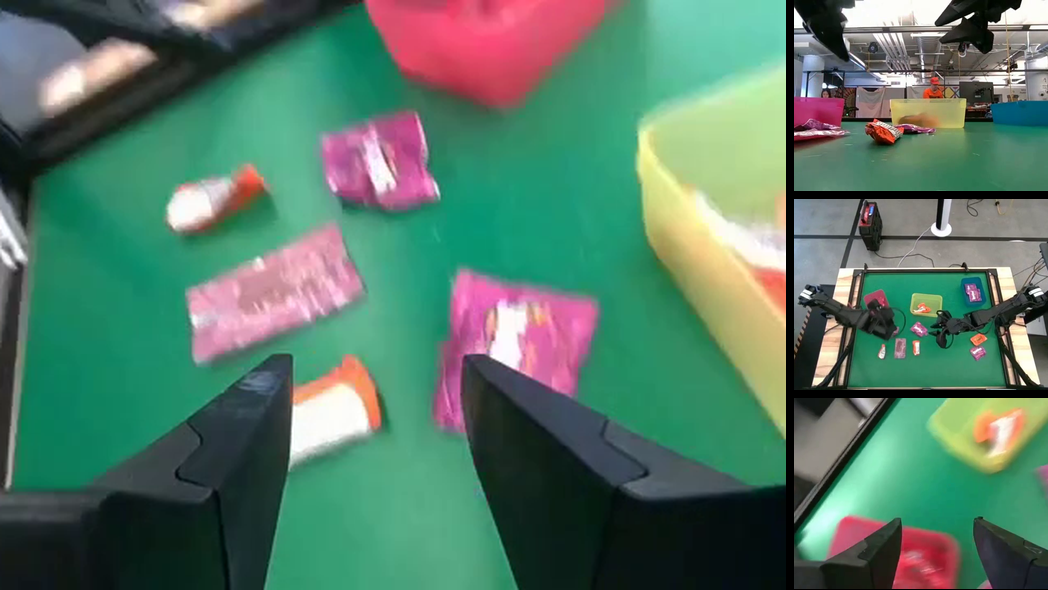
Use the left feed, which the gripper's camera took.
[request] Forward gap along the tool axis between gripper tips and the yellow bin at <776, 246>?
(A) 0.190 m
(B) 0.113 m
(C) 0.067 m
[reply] B
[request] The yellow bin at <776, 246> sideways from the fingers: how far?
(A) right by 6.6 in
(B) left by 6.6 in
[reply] A
